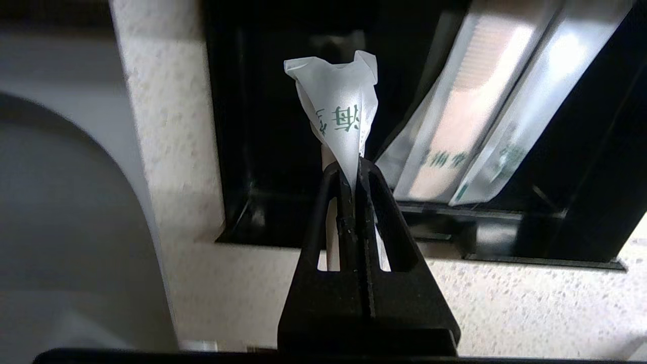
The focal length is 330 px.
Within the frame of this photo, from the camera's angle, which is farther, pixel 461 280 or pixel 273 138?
pixel 461 280

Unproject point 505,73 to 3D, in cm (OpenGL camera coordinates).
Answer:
(8.3, 5.1, -14.8)

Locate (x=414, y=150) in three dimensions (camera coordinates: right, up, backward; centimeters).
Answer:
(4.8, 1.9, -17.4)

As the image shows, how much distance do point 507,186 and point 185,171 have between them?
0.640 ft

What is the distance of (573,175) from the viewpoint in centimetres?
18.4

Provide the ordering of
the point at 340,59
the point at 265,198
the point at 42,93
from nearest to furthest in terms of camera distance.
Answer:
the point at 340,59 < the point at 265,198 < the point at 42,93

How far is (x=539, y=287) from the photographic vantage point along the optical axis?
0.792ft

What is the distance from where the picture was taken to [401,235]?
0.311 feet

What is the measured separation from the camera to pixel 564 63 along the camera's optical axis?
0.469ft

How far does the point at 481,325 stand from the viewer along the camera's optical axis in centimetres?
26.0

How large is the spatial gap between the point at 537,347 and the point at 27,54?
0.617m

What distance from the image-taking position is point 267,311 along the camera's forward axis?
10.13 inches

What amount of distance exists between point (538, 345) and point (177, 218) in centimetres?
30.2

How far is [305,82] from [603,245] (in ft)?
0.586

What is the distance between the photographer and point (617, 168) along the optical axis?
16.6cm

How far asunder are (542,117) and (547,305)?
0.557 feet

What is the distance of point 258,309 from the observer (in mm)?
257

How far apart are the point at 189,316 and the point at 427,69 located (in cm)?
24.8

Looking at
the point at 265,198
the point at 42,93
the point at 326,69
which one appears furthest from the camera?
the point at 42,93

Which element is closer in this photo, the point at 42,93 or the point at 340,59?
the point at 340,59

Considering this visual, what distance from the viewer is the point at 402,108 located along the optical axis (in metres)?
0.169

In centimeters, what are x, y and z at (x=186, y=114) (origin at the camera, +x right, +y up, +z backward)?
(-8.0, 4.1, -18.9)
